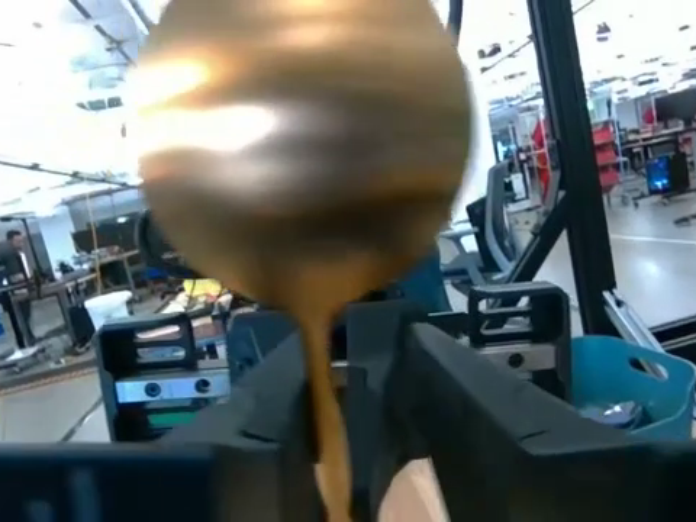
What is the range offset of the point at <90, 131> behind the point at <81, 398>? (in m) Answer: Roughly 1.13 metres.
Find which of the point at <23, 102> and the point at <87, 287> lies farther from the camera. Answer: The point at <87, 287>.
depth of the point at <138, 386>
(in m) Answer: Roughly 0.18 metres.
